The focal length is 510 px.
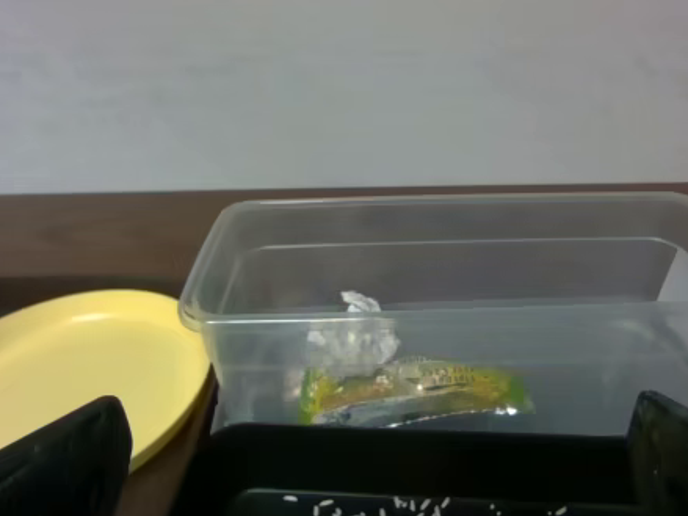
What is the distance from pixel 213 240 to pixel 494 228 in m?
0.187

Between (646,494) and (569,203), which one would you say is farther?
(569,203)

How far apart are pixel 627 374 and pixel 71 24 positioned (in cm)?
60.0

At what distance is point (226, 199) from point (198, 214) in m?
0.044

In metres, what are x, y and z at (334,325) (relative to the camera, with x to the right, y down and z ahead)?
(-0.004, 0.033, 0.249)

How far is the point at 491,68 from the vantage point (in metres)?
0.548

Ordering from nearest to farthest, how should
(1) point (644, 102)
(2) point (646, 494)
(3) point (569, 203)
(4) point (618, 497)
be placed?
(2) point (646, 494)
(4) point (618, 497)
(3) point (569, 203)
(1) point (644, 102)

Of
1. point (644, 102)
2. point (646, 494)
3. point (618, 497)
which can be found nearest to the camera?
point (646, 494)

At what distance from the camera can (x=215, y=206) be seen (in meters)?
0.592

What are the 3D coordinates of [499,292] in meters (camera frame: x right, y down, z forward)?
(0.116, 0.026, 0.376)

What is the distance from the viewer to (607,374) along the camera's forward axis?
0.874ft

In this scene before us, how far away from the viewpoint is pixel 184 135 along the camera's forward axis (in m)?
0.601

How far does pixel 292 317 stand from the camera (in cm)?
24.5

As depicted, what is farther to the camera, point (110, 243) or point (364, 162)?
point (364, 162)

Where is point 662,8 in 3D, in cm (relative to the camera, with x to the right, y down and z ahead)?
(33.2, -26.0, 50.9)

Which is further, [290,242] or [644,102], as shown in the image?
[644,102]

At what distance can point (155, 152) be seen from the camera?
61.2 centimetres

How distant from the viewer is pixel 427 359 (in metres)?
0.269

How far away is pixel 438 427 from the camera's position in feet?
0.906

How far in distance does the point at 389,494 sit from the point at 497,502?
5.5cm

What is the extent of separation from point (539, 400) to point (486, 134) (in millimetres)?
382

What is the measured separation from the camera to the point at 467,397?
0.283 meters

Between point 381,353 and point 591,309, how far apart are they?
10.5 centimetres
